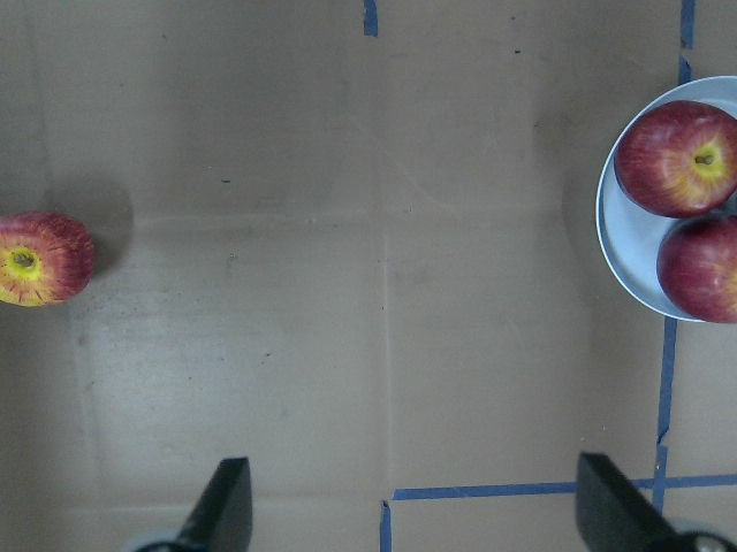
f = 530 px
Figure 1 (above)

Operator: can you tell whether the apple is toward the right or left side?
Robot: left
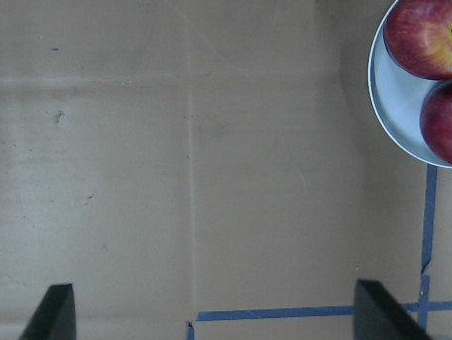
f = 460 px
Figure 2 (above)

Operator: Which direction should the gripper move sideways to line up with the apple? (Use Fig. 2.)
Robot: right
